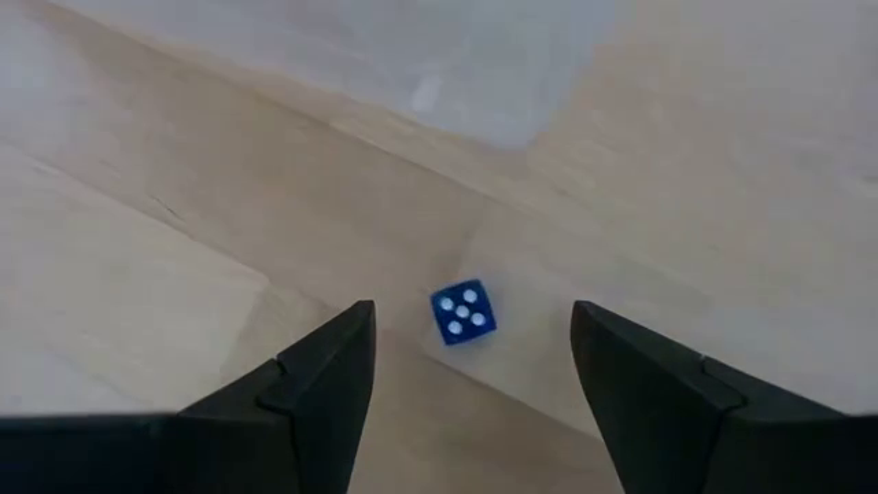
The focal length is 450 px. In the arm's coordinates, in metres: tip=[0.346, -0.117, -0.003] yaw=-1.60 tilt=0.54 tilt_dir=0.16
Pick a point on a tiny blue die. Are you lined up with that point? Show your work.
Tiny blue die: pixel (464, 314)
Going straight down, the gripper lands at: (479, 320)
Error right in the image ≈ -0.004 m
Error up in the image ≈ 0.002 m
Image right, in the arm's axes = (cos(yaw), sin(yaw)) = (cos(-1.60), sin(-1.60)) = (-0.029, -1.000)
Image up, in the arm's axes = (-sin(yaw), cos(yaw)) = (1.000, -0.029)
Move = error right × image right + error up × image up = -0.004 × (-0.029, -1.000) + 0.002 × (1.000, -0.029) = (0.002, 0.004) m
Goal = tip + move = (0.346, -0.117) + (0.002, 0.004) = (0.348, -0.113) m
Length of the move = √(0.002² + 0.004²) = 0.004 m
Lined up (within 0.02 m)? 0.004 < 0.02, so yes
